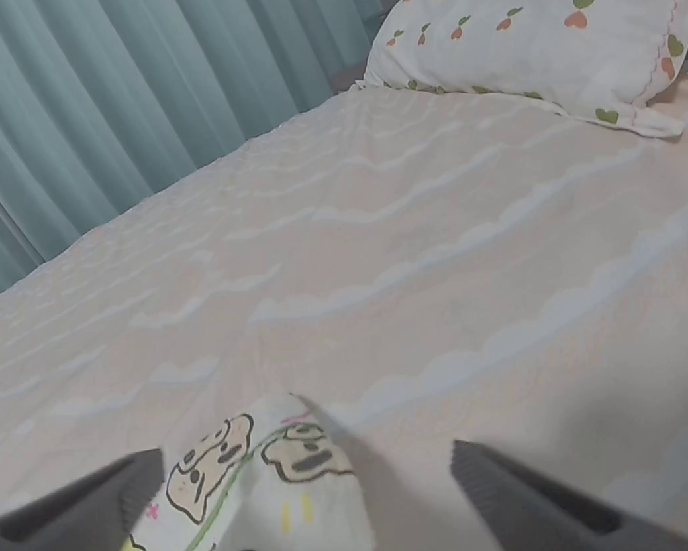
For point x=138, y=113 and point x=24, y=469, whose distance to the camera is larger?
point x=138, y=113
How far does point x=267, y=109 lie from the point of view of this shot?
approximately 110.2cm
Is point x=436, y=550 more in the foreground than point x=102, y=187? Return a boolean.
true
